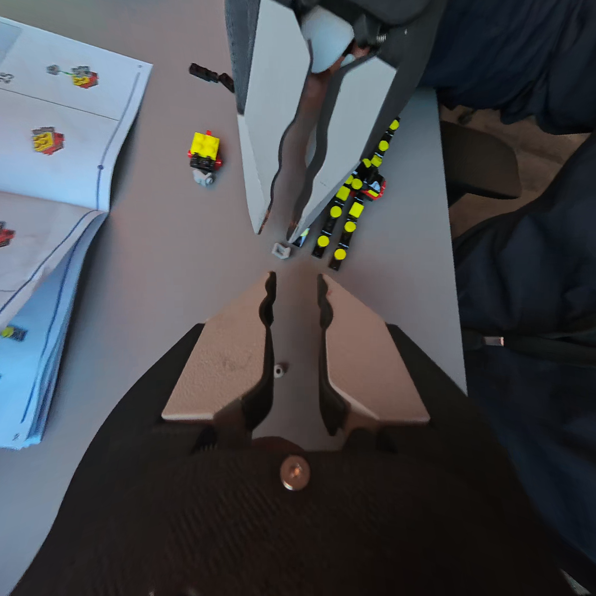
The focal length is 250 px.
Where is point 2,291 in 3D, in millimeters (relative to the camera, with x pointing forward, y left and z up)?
(111, 131, 3)

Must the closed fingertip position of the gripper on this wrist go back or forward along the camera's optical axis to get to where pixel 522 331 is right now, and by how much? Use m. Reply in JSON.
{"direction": "forward", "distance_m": 0.045}

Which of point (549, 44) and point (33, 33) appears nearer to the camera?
point (33, 33)

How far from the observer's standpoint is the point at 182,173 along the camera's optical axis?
18.1cm

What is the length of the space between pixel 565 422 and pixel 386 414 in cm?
19.0

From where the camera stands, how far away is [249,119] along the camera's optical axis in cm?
12.0

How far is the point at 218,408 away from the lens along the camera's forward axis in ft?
0.21

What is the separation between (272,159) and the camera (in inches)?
5.17

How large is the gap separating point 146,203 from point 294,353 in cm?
14.3

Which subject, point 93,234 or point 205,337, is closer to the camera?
point 205,337

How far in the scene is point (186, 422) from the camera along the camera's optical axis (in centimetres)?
6.3

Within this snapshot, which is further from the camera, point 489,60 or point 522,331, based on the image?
point 489,60

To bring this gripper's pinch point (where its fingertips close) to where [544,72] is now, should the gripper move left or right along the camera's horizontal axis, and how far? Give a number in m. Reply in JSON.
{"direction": "right", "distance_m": 0.249}

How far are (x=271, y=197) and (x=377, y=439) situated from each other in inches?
5.08

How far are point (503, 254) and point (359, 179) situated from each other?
14.3 cm

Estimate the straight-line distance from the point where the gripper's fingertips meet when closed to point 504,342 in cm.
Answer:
17.6

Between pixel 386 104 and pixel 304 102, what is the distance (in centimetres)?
13.2

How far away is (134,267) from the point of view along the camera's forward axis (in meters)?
0.16

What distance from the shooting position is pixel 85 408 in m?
0.14

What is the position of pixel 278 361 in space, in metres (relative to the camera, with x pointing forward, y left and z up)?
(0.168, 0.013, -0.043)

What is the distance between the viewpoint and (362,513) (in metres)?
0.04

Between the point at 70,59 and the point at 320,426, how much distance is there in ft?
1.02

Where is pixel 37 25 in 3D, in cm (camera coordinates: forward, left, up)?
(17.9, 18.6, 19.5)

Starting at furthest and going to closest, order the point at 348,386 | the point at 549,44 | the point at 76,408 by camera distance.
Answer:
the point at 549,44, the point at 76,408, the point at 348,386

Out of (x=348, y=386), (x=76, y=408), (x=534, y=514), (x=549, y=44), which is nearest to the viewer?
(x=348, y=386)

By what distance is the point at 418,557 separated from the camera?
0.04 m

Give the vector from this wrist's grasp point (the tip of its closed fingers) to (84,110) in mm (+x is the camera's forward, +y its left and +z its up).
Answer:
(17, 145, 112)
